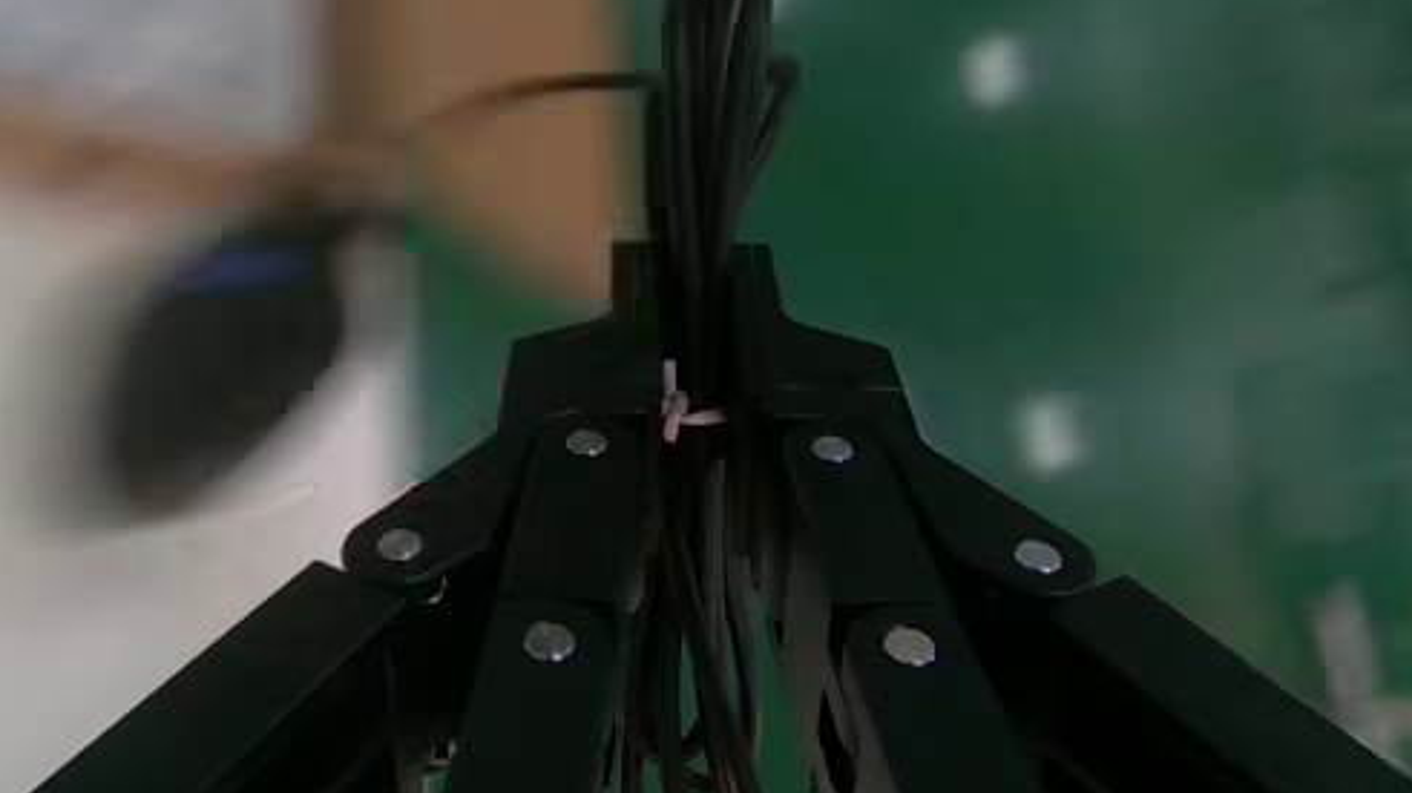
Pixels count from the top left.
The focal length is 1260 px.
* **the mouse at pixel (x=228, y=346) camera depth (meters):** 0.403
* **the mouse at pixel (x=228, y=346) grip opening (meters):** 0.060
* **the mouse at pixel (x=228, y=346) major axis length (meters):** 0.117
